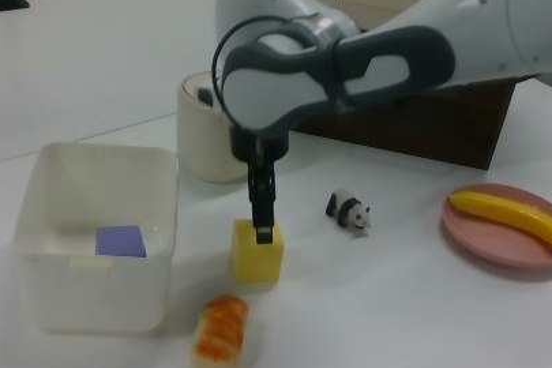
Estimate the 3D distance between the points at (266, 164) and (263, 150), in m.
0.020
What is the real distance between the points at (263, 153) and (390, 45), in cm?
31.2
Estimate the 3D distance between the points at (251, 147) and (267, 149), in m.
0.020
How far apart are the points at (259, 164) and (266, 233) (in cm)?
9.7
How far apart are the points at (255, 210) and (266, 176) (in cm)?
4.5
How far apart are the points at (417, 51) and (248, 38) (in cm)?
25.0
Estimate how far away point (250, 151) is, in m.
1.014
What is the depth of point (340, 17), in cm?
89.3
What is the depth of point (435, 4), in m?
0.724
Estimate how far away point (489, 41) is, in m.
0.704
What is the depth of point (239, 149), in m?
1.021
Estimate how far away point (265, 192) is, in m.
1.008
